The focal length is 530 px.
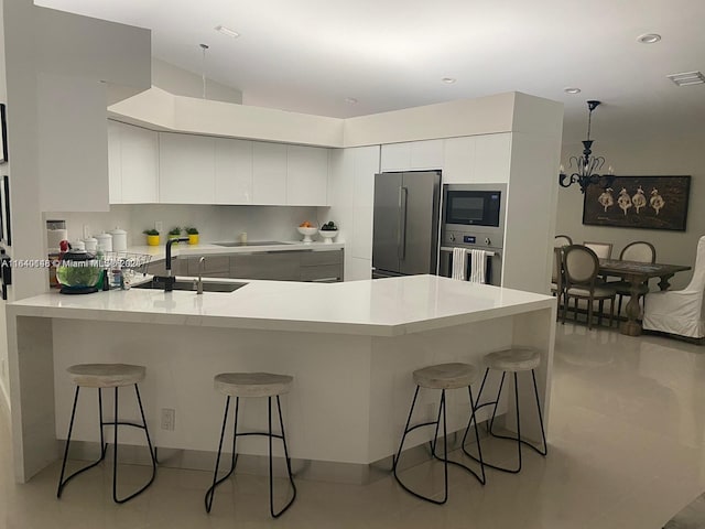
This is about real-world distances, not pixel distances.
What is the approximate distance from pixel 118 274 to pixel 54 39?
129 centimetres

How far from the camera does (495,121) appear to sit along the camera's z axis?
461 cm

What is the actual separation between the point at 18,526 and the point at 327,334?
5.28ft

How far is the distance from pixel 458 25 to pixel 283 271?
3096mm

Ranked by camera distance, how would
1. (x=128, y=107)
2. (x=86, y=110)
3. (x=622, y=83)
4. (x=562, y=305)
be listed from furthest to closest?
(x=562, y=305), (x=622, y=83), (x=128, y=107), (x=86, y=110)

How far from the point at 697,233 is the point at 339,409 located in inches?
290

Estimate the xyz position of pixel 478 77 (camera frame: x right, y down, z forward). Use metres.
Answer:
(1.36, -2.02, 5.75)

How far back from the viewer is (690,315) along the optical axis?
5.82m

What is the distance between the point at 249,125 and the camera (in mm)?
5652

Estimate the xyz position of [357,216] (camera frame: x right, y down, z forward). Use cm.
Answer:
(6, -56, 619)

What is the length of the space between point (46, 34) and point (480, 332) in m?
2.92

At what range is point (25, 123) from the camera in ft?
9.15

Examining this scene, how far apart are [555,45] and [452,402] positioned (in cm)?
334

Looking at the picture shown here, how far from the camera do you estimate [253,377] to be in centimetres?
259

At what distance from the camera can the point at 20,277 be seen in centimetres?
284

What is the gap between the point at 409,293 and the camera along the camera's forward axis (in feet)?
10.3

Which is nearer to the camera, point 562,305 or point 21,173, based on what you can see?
point 21,173

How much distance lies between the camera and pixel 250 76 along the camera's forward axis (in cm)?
642

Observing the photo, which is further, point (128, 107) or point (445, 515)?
point (128, 107)

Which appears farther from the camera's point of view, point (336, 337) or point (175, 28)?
point (175, 28)

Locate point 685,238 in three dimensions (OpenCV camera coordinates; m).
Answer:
(5.01, -0.39, 8.01)

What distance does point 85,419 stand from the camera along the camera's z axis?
2906 millimetres

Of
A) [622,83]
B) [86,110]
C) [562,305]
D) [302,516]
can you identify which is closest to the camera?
[302,516]
